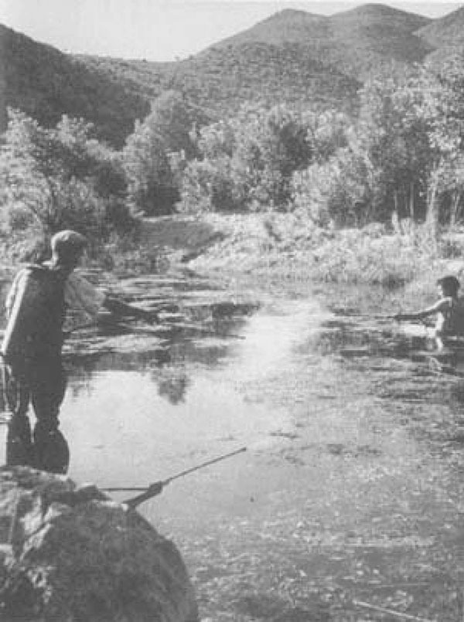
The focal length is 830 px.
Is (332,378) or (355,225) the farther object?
(355,225)

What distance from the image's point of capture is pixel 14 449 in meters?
5.78

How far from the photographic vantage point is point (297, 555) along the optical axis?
4895mm

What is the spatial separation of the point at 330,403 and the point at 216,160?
27619 mm

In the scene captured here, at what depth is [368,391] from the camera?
31.0 feet

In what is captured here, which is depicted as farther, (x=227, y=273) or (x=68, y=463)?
(x=227, y=273)

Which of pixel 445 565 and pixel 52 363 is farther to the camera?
pixel 52 363

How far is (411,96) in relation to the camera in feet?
85.1

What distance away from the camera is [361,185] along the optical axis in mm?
26844

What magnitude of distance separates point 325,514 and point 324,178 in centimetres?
2288

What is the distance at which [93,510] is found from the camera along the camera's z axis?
3.64 metres

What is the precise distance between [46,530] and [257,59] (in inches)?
3080

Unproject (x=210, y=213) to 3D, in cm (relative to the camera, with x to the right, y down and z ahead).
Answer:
(-83, -381, 3256)

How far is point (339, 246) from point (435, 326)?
1243 centimetres

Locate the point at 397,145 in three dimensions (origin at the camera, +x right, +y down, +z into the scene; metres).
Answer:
(5.27, -5.28, 26.59)

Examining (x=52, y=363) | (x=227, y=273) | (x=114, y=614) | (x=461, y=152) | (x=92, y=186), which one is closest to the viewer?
(x=114, y=614)

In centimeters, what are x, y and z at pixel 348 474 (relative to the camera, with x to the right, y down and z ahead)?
(90, 127, 648)

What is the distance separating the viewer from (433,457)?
6.91 m

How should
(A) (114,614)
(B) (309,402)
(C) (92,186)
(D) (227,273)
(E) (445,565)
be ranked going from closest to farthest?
1. (A) (114,614)
2. (E) (445,565)
3. (B) (309,402)
4. (D) (227,273)
5. (C) (92,186)

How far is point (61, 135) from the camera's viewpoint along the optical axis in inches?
1266

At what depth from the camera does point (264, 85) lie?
238 feet

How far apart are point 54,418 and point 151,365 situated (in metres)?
5.06

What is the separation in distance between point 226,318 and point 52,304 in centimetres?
1003
